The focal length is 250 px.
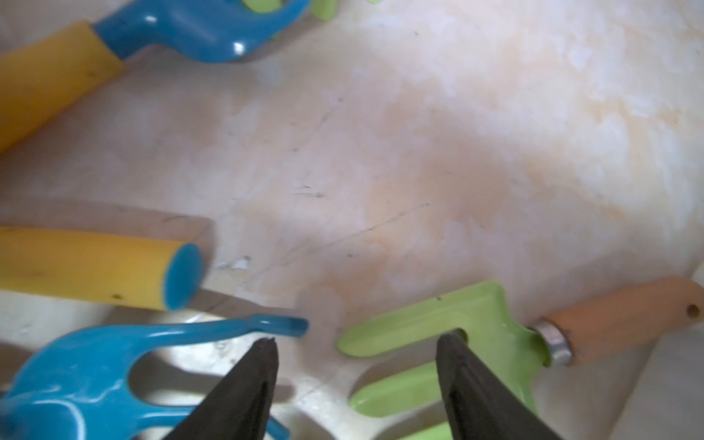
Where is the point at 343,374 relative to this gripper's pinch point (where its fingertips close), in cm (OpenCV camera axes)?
(-0.6, 2.2, 2.6)

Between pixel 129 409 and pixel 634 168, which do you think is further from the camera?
pixel 634 168

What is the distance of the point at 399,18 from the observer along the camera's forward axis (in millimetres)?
134

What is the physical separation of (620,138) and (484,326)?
0.141m

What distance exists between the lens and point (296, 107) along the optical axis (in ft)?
0.405

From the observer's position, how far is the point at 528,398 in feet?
0.413

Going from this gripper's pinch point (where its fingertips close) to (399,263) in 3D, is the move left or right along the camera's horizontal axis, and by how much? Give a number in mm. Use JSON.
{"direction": "right", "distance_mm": 23}

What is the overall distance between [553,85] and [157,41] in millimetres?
207

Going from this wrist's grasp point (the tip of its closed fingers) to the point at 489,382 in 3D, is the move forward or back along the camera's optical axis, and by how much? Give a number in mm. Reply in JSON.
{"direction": "back", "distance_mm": 23}

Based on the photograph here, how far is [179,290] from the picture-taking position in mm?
101

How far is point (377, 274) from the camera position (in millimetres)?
126

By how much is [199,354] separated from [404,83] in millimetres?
161

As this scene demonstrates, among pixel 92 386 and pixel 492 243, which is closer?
pixel 92 386

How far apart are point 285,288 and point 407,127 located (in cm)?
9.9

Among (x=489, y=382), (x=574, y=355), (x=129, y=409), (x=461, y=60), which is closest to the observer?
(x=489, y=382)

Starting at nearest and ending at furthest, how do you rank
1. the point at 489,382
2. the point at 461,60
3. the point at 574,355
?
1. the point at 489,382
2. the point at 574,355
3. the point at 461,60

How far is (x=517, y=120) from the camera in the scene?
0.142 meters

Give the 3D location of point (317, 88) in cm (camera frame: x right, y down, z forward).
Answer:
(-1.9, -6.1, 12.5)

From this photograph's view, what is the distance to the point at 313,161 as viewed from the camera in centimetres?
12.4

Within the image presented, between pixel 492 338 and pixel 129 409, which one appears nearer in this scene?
pixel 129 409

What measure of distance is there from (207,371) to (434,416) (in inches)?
4.45

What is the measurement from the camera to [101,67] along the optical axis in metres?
0.098

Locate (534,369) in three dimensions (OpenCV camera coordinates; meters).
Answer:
(0.092, 0.073, 0.126)

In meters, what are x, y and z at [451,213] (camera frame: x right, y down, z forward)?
(0.052, -0.002, 0.133)

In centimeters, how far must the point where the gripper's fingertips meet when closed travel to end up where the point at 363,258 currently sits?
4.3

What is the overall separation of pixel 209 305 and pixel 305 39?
0.131m

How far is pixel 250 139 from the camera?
4.70 inches
